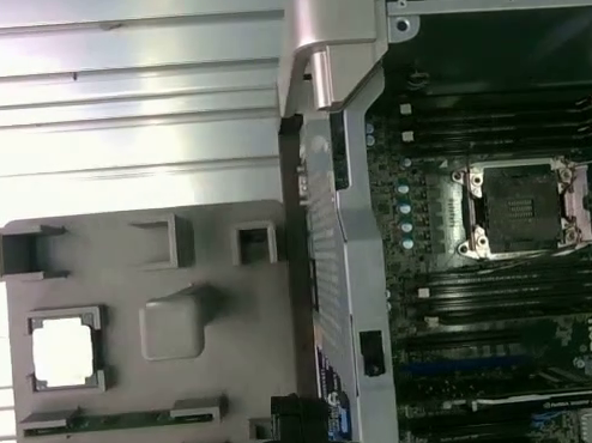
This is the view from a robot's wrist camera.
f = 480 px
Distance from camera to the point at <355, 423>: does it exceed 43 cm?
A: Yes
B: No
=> B
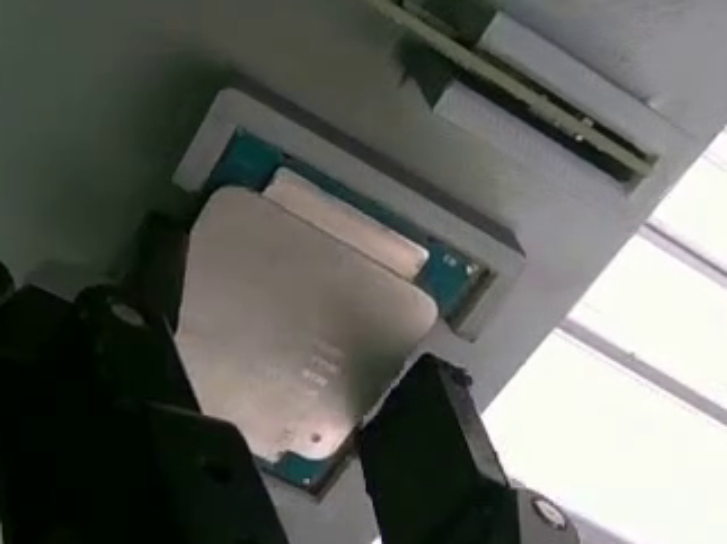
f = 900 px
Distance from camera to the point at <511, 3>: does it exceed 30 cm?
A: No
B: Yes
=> A
